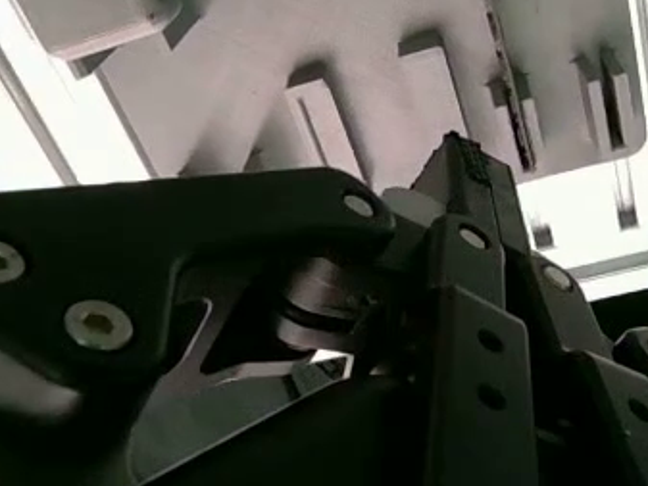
Between pixel 16,410 and pixel 110,146, the one more in the foreground is pixel 16,410.
The difference in camera distance, pixel 316,62 minus pixel 256,221, is 20.7 centimetres.
Out of pixel 633,456 and pixel 529,256, the one further from the camera is pixel 529,256.
The image puts pixel 570,110 at a depth of 30.6 centimetres.
The Euclidean distance from pixel 316,62 to pixel 570,110 measures 10.6 centimetres.
